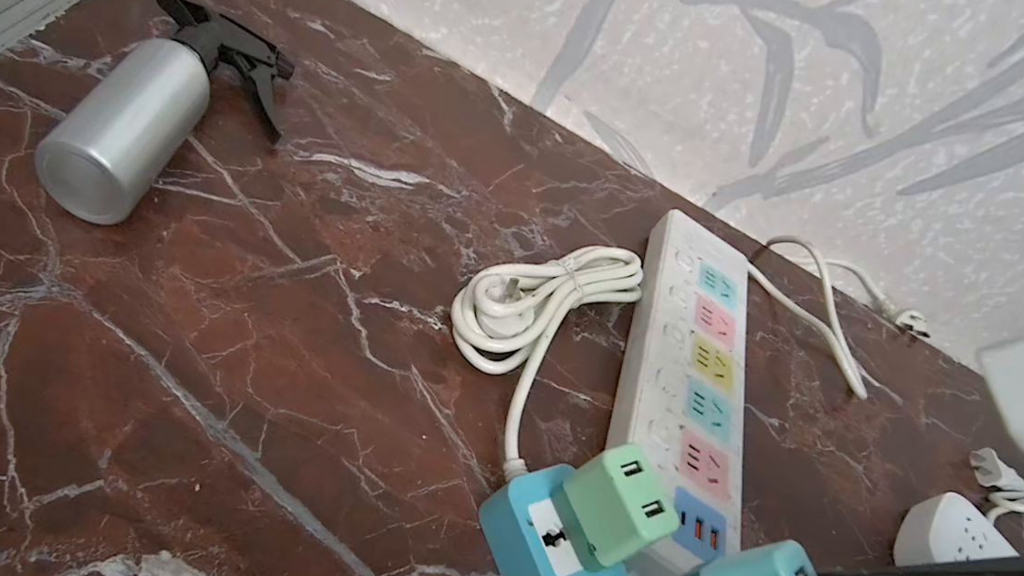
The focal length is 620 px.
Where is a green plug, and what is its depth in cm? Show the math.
Position in the image: (607, 500)
Endpoints: (569, 528), (660, 483)
Size in the image = sqrt((660 - 569)**2 + (528 - 483)**2) = 102 px
Actual size ~ 4.7 cm
Distance = focal length * actual size / size in the image = 620 * 4.7 / 102 = 28.6 cm
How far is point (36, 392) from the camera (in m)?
0.268
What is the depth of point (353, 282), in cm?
37.4
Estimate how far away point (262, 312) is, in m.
0.336
